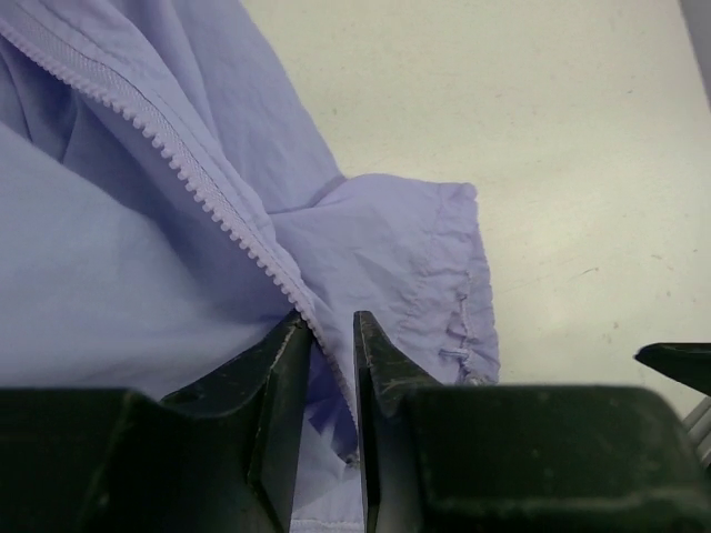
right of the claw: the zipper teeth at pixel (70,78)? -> no
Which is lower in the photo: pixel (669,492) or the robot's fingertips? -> pixel (669,492)
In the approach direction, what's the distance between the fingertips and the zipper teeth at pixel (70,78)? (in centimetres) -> 4.8
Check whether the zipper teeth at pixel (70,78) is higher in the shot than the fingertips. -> yes
